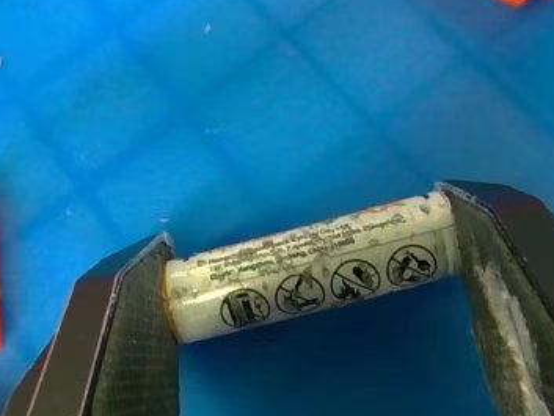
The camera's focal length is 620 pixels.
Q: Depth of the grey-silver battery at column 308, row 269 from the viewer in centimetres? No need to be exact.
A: 10 centimeters
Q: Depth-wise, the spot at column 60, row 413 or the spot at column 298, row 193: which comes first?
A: The spot at column 60, row 413
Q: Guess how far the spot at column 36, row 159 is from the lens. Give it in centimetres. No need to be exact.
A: 12 centimeters
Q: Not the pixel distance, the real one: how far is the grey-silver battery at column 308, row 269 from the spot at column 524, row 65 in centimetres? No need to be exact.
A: 6 centimeters
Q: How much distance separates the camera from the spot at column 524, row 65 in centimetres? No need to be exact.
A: 12 centimeters
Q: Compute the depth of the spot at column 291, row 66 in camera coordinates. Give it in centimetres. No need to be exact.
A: 13 centimeters
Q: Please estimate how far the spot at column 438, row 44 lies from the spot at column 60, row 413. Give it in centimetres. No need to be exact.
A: 10 centimeters
